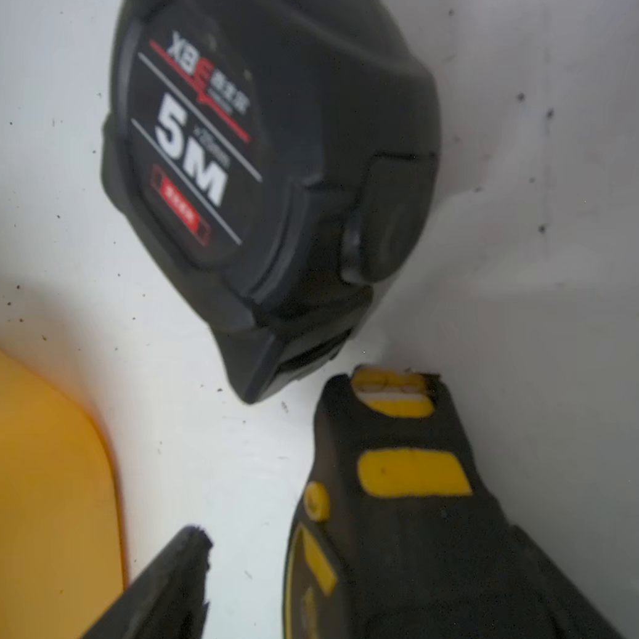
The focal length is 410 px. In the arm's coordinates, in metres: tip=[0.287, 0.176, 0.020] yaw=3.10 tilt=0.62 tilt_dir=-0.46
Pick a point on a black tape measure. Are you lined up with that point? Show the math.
Black tape measure: pixel (272, 145)
Going straight down, the gripper lands at: (345, 551)
Gap right in the image: about 0.002 m
Gap up in the image: about 0.079 m
Image right, in the arm's axes = (cos(yaw), sin(yaw)) = (cos(3.10), sin(3.10)) = (-0.999, 0.042)
Image up, in the arm's axes = (-sin(yaw), cos(yaw)) = (-0.042, -0.999)
Move = gap right * image right + gap up * image up = 0.002 * (-0.999, 0.042) + 0.079 * (-0.042, -0.999) = (-0.005, -0.079) m
New position = tip + move = (0.287, 0.176) + (-0.005, -0.079) = (0.282, 0.097) m
Distance to move = sqrt((-0.005)^2 + (-0.079)^2) = 0.079 m
Lined up (within 0.02 m)? 0.079 >= 0.02, so no
